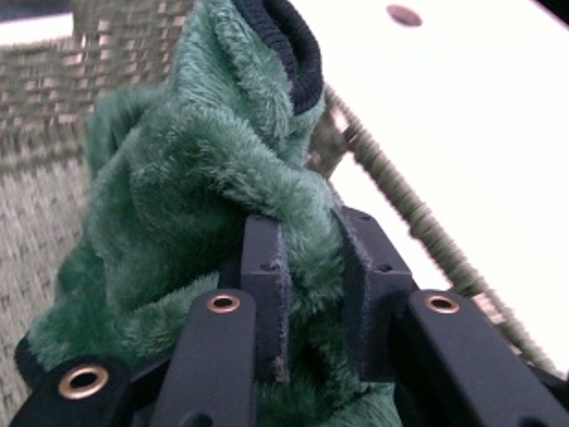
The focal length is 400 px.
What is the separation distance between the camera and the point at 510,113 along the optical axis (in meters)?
0.432

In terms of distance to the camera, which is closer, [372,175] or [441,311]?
[441,311]

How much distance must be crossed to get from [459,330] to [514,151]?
0.395 meters

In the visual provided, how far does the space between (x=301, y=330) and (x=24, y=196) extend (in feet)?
0.750

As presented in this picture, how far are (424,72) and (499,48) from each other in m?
0.144

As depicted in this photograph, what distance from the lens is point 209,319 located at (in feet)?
0.217

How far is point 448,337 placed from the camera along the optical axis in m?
0.063

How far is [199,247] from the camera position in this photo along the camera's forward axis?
0.106m

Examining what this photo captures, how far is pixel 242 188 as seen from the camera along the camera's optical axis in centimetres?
9.7

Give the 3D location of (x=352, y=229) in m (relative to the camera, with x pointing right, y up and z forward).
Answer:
(0.016, -0.004, 0.093)

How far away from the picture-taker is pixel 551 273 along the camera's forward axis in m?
0.327

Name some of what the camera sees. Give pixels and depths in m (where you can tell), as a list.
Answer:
- green garment (196, 179): 0.098 m
- dark ribbed cuff (278, 37)

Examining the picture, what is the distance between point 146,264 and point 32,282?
0.155 m

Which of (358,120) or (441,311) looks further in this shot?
(358,120)

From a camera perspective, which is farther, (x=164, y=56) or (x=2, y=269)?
(x=164, y=56)

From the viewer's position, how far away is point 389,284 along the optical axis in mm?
77

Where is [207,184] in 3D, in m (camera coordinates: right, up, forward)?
(-0.019, 0.007, 0.098)

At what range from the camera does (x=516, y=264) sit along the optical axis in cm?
32.3
